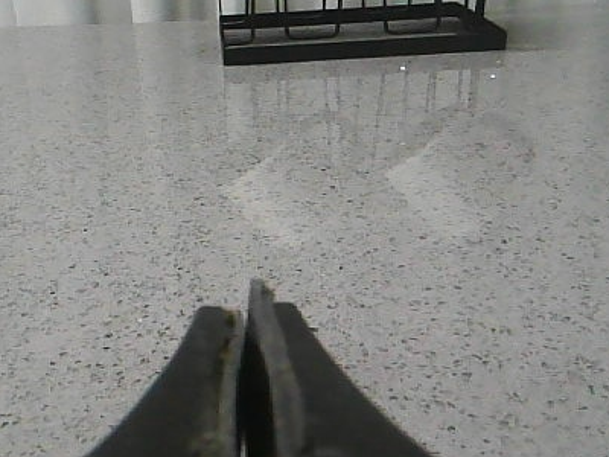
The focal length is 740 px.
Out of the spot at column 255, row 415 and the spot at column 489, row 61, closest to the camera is the spot at column 255, row 415.
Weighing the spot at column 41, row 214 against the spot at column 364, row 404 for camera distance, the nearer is the spot at column 364, row 404.
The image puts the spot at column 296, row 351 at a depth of 103 mm.
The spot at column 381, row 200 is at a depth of 363 mm.
